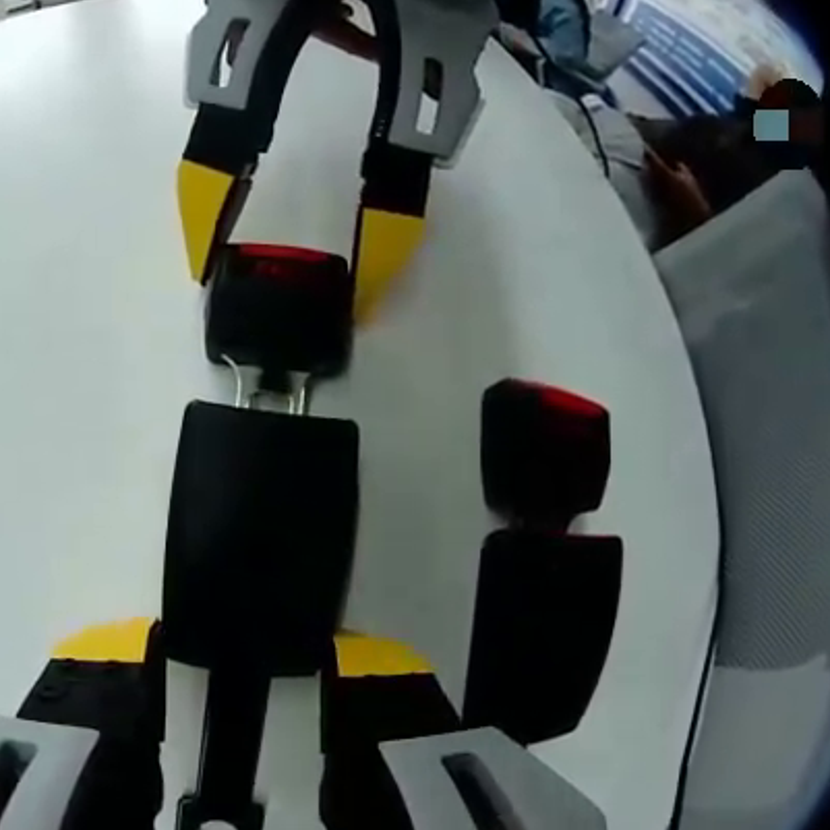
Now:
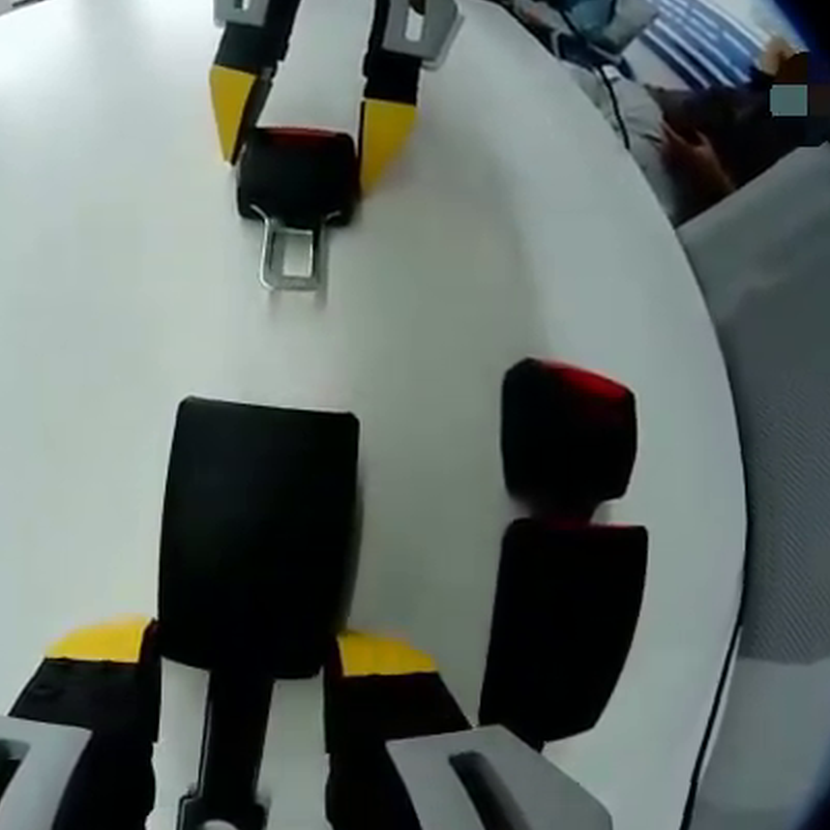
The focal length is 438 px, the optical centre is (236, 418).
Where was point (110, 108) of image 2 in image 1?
[105, 122]
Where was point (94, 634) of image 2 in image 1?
[98, 635]
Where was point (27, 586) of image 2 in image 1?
[19, 596]
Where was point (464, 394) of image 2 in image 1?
[445, 411]
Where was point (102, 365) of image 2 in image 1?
[95, 378]
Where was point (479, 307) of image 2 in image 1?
[460, 329]
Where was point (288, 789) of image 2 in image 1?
[283, 789]
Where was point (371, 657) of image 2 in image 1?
[367, 657]
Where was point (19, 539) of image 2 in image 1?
[10, 549]
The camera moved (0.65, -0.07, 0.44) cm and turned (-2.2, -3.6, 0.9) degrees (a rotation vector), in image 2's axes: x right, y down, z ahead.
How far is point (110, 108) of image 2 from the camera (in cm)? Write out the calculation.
In image 1: (105, 122)
Lens distortion: too large to triangulate
Depth by eye ≈ 21.2 cm
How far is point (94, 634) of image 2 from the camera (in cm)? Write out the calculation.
In image 1: (98, 635)
Lens distortion: too large to triangulate
Depth by eye ≈ 8.9 cm
